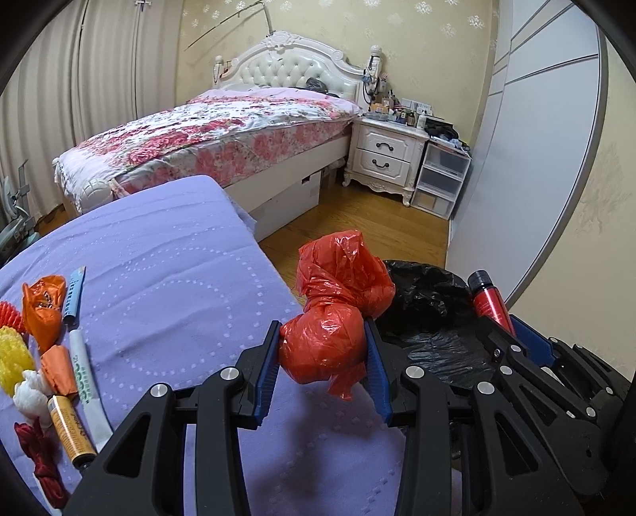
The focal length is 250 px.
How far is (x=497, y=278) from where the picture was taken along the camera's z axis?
479 mm

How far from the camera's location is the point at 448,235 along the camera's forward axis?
57.96 inches

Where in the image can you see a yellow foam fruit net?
(14,363)

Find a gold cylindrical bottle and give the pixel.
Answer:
(72,431)

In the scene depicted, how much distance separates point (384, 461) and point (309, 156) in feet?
4.395

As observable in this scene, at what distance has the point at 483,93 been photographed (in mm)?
1171

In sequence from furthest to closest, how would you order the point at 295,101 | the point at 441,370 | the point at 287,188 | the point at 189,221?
the point at 295,101 → the point at 287,188 → the point at 441,370 → the point at 189,221

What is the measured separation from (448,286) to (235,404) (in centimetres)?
33.6

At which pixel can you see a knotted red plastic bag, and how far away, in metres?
(332, 322), 0.100 metres

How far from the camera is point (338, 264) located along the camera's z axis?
0.114 metres

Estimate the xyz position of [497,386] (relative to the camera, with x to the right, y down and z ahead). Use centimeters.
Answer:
(7.2, 4.9, 7.2)

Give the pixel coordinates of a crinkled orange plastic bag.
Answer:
(42, 308)

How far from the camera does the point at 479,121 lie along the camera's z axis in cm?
131.5

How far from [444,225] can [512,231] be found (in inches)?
46.94

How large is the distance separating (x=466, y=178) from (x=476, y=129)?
0.467 metres

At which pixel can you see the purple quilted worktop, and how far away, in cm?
(167, 286), 17.7 cm

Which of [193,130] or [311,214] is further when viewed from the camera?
[311,214]

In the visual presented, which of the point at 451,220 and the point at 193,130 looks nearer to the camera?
the point at 193,130

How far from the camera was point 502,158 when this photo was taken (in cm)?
65.6

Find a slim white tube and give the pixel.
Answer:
(86, 381)

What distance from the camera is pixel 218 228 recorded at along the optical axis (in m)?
0.241

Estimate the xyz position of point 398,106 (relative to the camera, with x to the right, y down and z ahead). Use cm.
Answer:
(60.2, -126.0, 155.1)

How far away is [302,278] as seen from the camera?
0.397 ft
